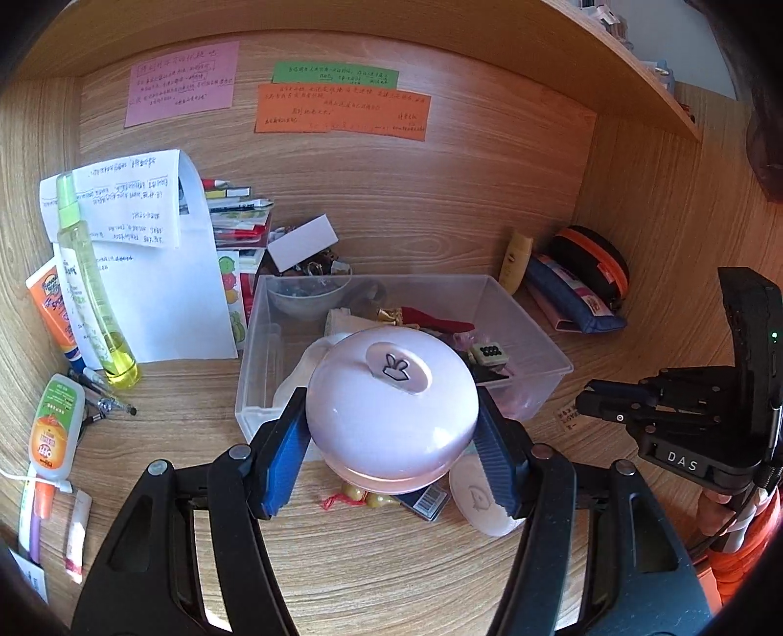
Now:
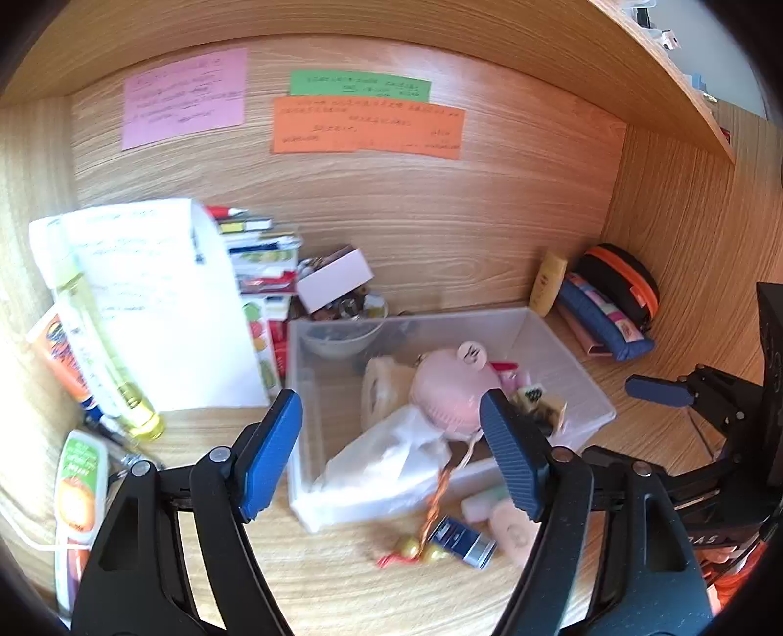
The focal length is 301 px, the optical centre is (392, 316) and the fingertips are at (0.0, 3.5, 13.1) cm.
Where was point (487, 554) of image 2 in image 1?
[437, 506]
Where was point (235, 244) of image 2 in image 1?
[217, 206]
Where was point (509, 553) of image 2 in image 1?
[464, 511]
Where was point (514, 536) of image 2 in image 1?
[475, 497]
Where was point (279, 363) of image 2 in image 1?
[248, 316]
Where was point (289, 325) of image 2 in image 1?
[259, 278]
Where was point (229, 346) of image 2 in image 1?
[203, 298]
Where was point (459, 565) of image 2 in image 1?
[408, 516]
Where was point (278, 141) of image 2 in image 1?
[261, 122]
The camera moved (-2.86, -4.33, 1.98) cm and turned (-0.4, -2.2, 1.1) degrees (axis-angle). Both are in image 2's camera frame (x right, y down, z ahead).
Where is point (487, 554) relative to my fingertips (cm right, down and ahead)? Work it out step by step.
In image 1: (437, 506)
Lens distortion: too large to triangulate
Depth by eye ≈ 16.4 cm
Right of the camera ≈ 7.1 cm
Down from the camera ≈ 17.8 cm
From the fingertips = (right, down, depth) - fingertips = (7.1, 17.8, 16.4) - (0.0, 3.5, 13.1) = (7.1, 14.3, 3.3) cm
Between the fingers? no
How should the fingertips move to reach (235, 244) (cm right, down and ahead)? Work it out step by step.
In image 1: (217, 206)
Lens distortion: too large to triangulate
Depth by eye ≈ 22.4 cm
Right of the camera ≈ -13.2 cm
Down from the camera ≈ -6.0 cm
From the fingertips = (right, down, depth) - fingertips = (-13.2, -6.0, 22.4) - (0.0, 3.5, 13.1) = (-13.2, -9.5, 9.3) cm
Between the fingers? no
